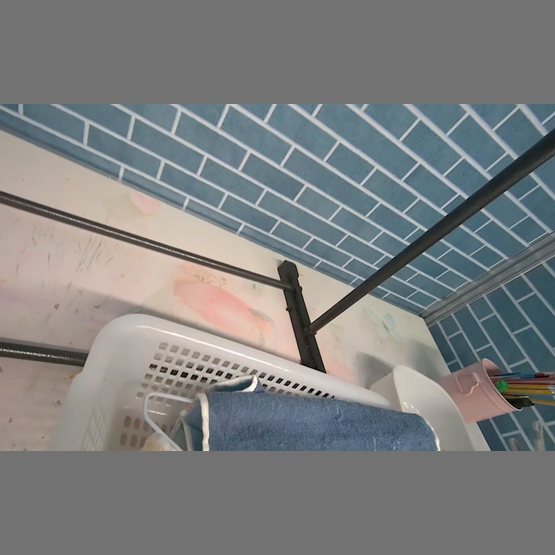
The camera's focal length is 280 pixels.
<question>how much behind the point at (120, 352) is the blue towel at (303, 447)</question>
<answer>About 0.052 meters.</answer>
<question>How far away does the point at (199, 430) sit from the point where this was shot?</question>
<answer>Depth: 0.221 meters.</answer>
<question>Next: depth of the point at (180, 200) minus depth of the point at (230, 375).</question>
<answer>0.248 meters, approximately.</answer>
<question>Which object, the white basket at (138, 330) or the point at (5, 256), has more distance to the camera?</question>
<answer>My answer is the point at (5, 256).</answer>
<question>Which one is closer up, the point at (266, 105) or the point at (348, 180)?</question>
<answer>The point at (266, 105), it seems.</answer>
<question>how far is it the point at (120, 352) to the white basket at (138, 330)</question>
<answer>Somewhere around 0.021 meters.</answer>
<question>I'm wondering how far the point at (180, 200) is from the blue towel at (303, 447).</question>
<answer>It's about 0.438 meters.</answer>
